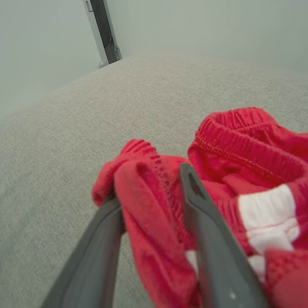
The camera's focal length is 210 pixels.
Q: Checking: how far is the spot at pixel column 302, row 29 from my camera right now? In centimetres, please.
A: The spot at pixel column 302, row 29 sits about 53.2 centimetres away.
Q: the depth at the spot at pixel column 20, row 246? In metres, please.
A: 0.192 metres.
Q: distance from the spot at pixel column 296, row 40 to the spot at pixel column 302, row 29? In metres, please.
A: Somewhere around 0.030 metres.
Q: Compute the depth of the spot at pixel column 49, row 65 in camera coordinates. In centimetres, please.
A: I'd say 75.3 centimetres.
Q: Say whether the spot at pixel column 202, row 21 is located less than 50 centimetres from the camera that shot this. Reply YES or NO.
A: NO.
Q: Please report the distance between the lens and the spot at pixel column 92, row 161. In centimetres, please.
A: It's 24.1 centimetres away.
